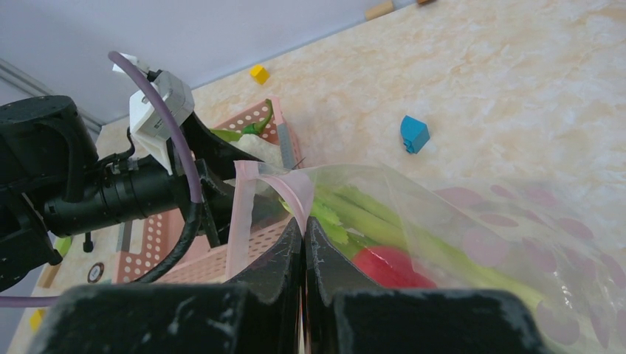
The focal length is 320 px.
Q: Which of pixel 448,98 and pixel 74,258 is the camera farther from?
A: pixel 74,258
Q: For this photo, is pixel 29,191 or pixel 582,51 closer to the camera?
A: pixel 29,191
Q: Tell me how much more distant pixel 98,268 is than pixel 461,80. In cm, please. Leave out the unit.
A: 16.0
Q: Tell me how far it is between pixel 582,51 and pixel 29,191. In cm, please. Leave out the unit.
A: 58.3
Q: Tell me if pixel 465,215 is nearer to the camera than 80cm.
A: Yep.
